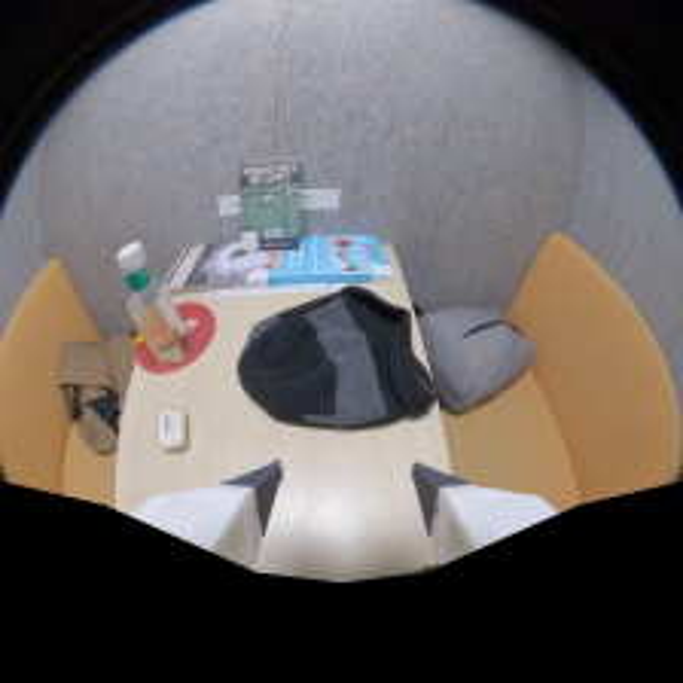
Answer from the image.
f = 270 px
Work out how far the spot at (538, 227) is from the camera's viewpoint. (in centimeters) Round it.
Depth: 63 centimeters.
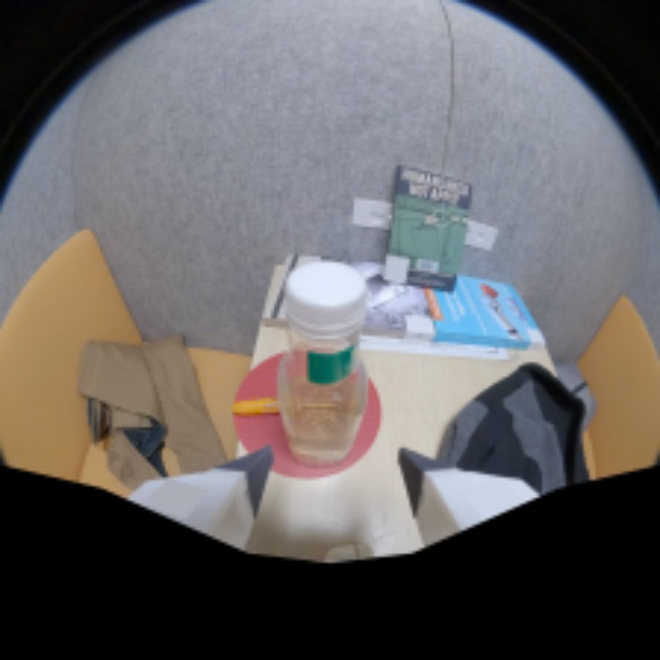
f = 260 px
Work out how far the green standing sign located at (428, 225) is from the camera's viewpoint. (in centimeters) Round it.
Depth: 39 centimeters.
